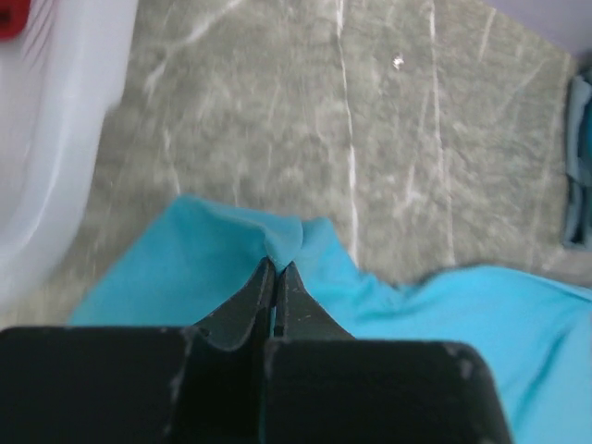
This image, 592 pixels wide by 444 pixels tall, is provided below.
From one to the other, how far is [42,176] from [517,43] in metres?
0.436

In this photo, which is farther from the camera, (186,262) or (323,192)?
(323,192)

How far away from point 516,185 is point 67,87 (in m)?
0.395

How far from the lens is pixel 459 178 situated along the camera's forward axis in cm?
32.7

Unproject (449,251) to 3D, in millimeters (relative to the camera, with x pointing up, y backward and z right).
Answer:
(-24, -321, 137)

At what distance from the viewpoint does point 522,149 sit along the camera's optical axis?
378 millimetres

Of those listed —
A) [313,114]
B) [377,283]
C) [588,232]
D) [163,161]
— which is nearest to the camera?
[163,161]

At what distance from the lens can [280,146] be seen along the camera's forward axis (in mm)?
236

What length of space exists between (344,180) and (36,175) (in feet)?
0.600

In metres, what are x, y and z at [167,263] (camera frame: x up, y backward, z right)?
(-0.021, -0.193, -0.068)

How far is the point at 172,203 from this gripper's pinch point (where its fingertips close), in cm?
8.7

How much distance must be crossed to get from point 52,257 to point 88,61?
0.307 ft

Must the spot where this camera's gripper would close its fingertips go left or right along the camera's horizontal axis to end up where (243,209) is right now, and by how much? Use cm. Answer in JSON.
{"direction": "left", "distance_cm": 2.4}

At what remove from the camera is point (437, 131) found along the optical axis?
12.24 inches

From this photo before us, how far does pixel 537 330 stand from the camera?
38.4cm

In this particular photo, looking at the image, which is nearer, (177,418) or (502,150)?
(177,418)

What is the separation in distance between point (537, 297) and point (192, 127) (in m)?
0.388

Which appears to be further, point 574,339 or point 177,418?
point 574,339

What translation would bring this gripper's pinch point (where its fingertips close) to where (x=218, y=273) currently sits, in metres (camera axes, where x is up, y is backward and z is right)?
(-0.009, -0.049, -0.036)

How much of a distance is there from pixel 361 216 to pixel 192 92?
144 millimetres

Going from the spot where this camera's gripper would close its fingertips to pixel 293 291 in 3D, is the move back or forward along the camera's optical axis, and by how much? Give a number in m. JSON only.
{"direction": "back", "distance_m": 0.044}

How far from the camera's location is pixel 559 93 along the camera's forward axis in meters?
0.414

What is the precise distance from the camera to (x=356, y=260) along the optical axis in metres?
0.269

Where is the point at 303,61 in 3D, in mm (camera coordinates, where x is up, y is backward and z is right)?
(110, -244, 6)

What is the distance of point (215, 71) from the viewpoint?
0.701ft

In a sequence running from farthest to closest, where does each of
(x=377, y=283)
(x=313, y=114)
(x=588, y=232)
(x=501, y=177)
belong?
(x=588, y=232), (x=501, y=177), (x=377, y=283), (x=313, y=114)

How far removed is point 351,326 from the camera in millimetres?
262
